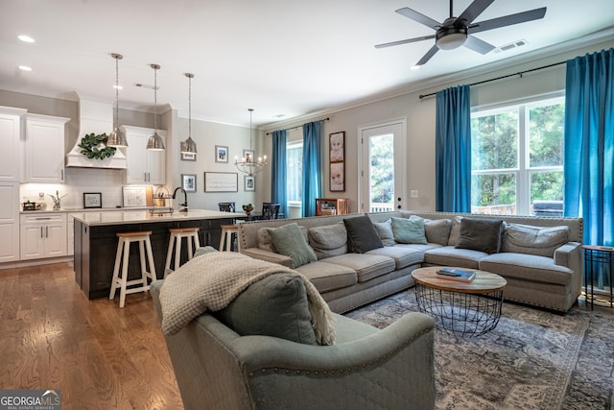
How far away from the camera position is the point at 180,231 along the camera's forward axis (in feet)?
12.9

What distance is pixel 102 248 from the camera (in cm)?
366

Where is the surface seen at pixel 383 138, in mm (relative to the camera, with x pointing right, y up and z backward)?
(1389, 1206, -5883)

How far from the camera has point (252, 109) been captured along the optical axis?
680 cm

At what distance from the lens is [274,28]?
345 cm

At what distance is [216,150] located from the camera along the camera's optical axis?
25.0ft

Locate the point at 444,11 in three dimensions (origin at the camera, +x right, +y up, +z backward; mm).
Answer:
(1345, 1894, -3156)

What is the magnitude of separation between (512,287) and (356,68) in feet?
11.1

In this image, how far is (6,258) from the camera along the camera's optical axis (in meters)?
5.04

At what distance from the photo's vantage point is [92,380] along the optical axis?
206 cm

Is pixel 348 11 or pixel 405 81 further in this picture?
pixel 405 81

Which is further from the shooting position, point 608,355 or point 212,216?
point 212,216

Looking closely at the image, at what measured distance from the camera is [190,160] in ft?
23.6

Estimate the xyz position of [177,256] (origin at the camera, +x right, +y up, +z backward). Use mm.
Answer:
(-1557, -625, -3896)

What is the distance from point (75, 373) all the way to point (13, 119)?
4891mm

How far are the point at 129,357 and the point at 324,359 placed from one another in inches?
80.1

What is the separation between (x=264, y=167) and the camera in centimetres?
845

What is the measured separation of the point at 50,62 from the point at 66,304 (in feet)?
10.6

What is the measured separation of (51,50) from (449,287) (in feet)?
16.9

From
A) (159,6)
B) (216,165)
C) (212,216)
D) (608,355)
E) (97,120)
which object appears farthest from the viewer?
(216,165)

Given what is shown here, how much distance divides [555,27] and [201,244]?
16.2 ft

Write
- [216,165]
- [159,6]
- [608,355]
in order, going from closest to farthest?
[608,355] → [159,6] → [216,165]

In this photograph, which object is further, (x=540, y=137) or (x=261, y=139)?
(x=261, y=139)
